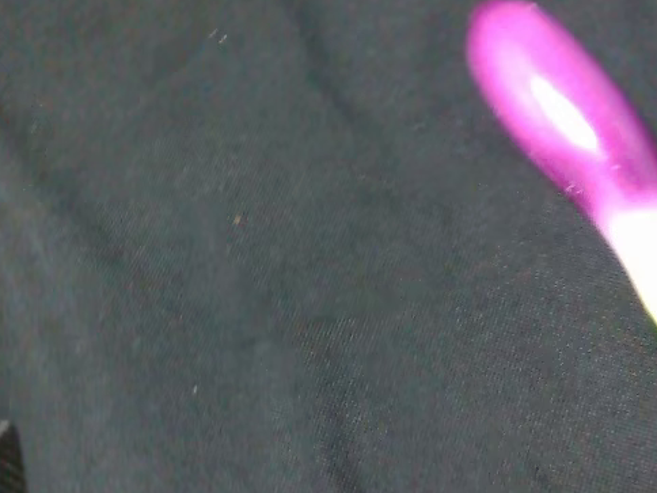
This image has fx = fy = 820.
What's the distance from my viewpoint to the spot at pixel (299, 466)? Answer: Roughly 38.3 centimeters from the viewpoint.
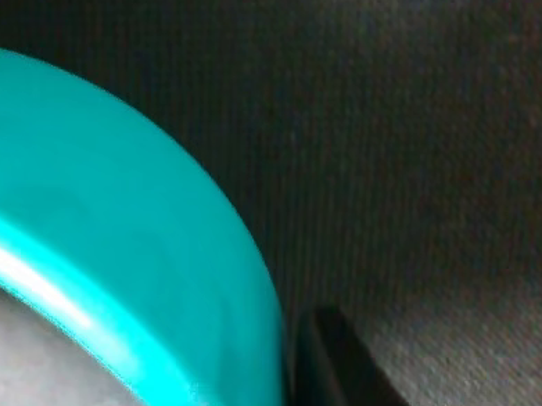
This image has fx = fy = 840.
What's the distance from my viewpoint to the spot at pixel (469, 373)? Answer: Roughly 18.2 centimeters from the viewpoint.
